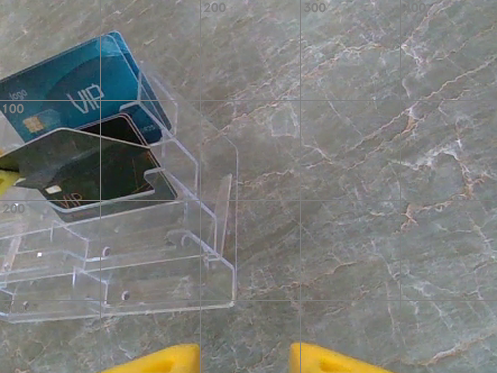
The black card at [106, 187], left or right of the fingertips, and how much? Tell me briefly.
For the black card at [106, 187]: 0.076 m left.

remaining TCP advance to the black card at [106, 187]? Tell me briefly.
0.149 m ahead.

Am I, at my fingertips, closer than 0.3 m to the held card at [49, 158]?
yes

